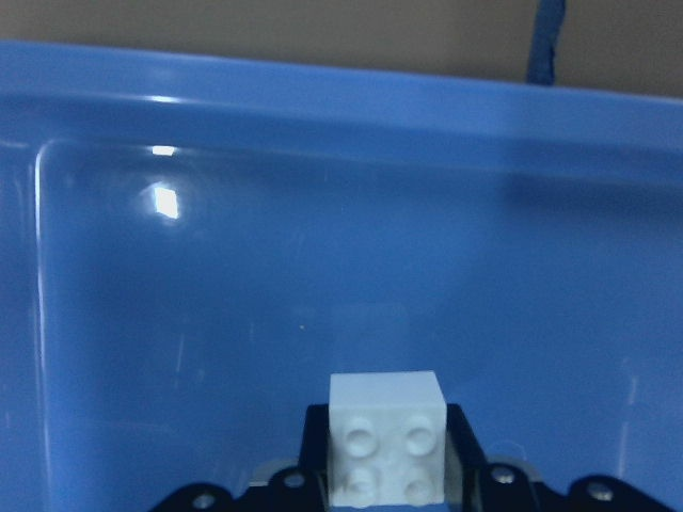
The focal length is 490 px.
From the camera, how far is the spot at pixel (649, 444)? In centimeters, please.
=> The camera is 18.8 cm from the spot at pixel (649, 444).
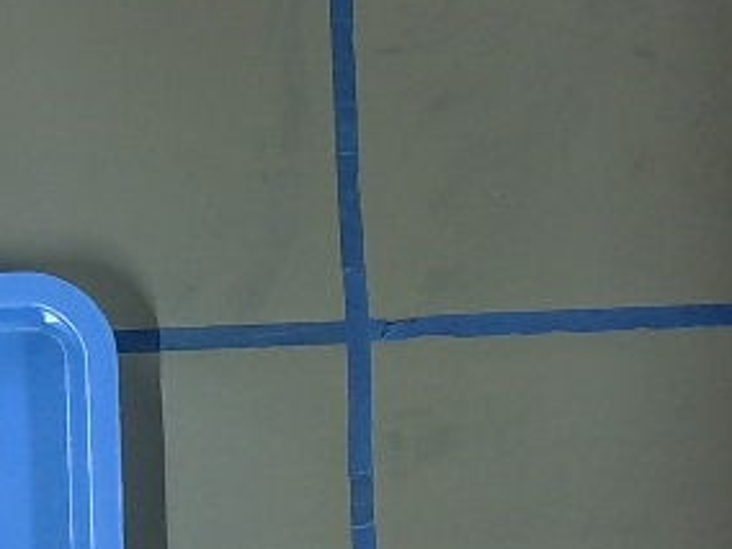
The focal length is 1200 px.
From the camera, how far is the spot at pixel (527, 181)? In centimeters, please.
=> The camera is 52.4 cm from the spot at pixel (527, 181).
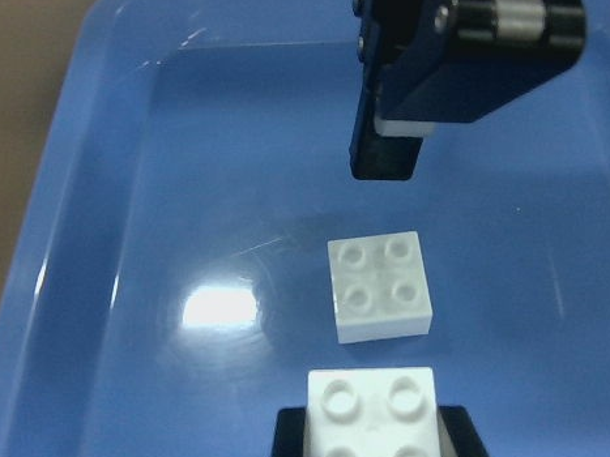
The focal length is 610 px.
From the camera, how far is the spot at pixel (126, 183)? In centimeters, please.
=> The camera is 25.3 cm from the spot at pixel (126, 183).
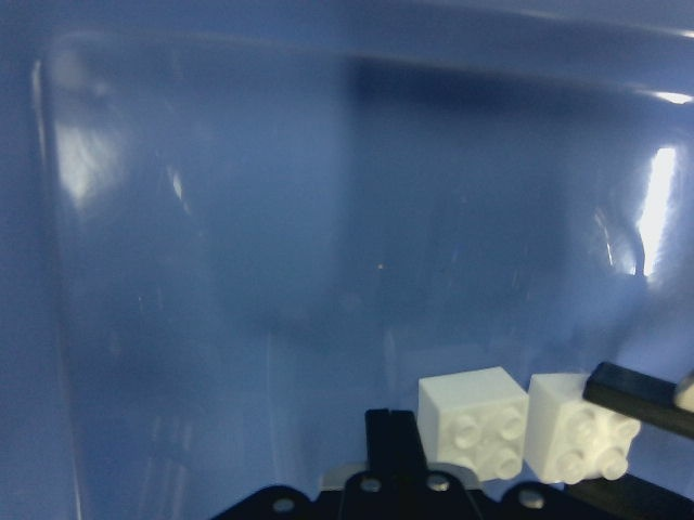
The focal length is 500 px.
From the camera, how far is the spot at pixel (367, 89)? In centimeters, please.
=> The camera is 14.2 cm from the spot at pixel (367, 89).
